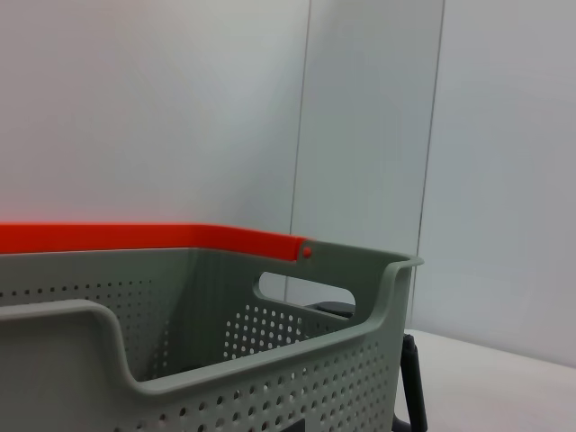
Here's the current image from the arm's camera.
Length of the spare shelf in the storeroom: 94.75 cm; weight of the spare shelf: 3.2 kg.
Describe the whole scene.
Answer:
A grey-green plastic basket with small round holes and a handle cutout sits on a pale surface, with a bright orange-red strip along part of its rim. A dark, slender object stands just beyond its right side. Plain pale panels with thin vertical seams fill the background.
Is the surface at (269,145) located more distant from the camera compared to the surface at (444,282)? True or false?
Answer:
false
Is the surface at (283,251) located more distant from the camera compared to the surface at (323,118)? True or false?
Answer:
false
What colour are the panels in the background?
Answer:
Pale grey-white
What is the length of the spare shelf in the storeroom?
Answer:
94.75 cm
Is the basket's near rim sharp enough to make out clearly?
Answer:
Yes, it's fairly clear
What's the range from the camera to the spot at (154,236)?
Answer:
20.1 in
